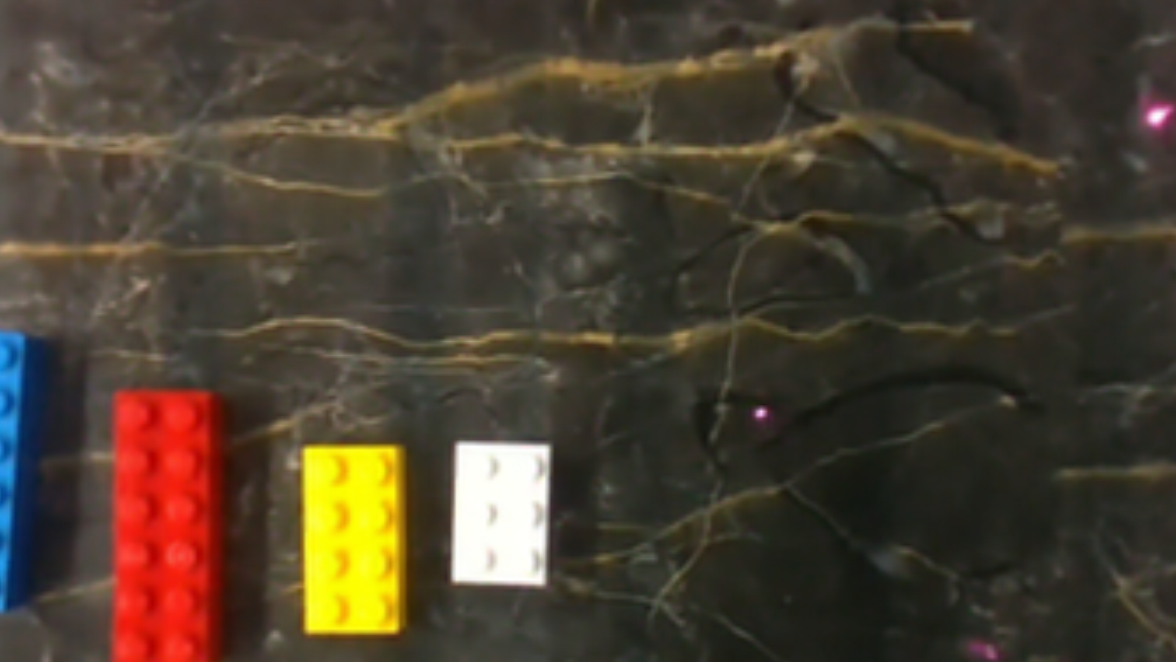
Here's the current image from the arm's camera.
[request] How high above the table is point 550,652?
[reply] Approx. 0.0 cm
